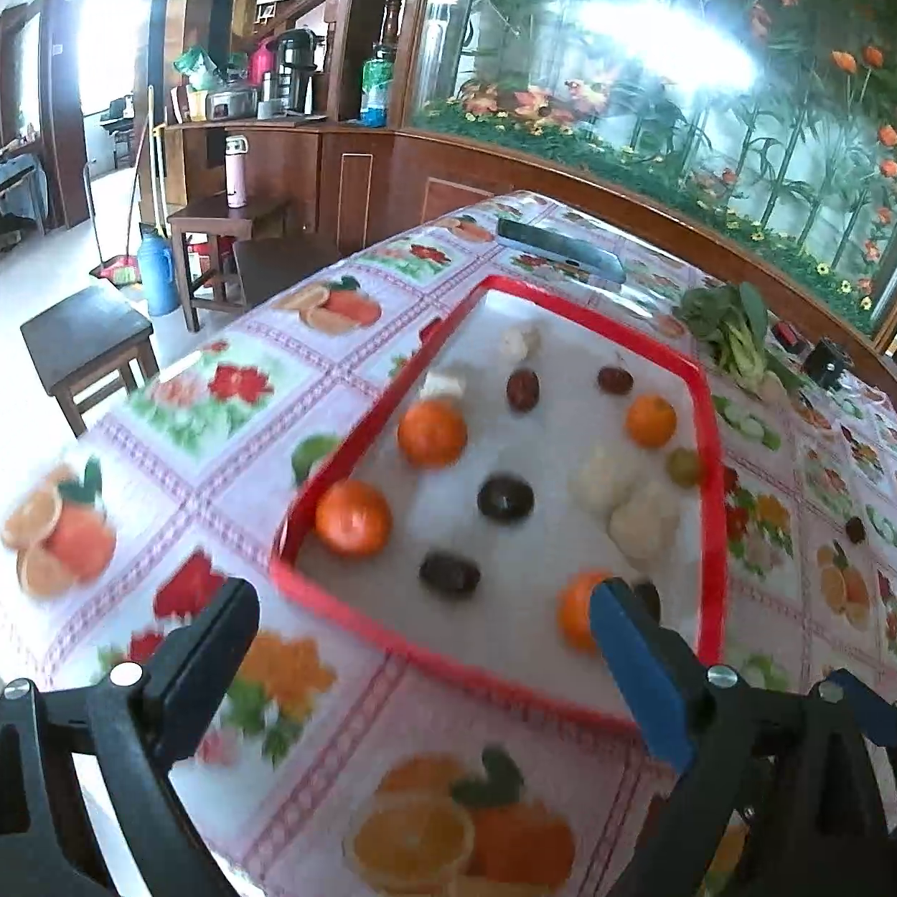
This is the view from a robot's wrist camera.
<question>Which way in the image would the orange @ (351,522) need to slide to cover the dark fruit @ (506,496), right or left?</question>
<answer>Right.</answer>
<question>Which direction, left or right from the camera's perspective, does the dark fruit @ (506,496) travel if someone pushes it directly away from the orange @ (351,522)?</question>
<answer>Right.</answer>
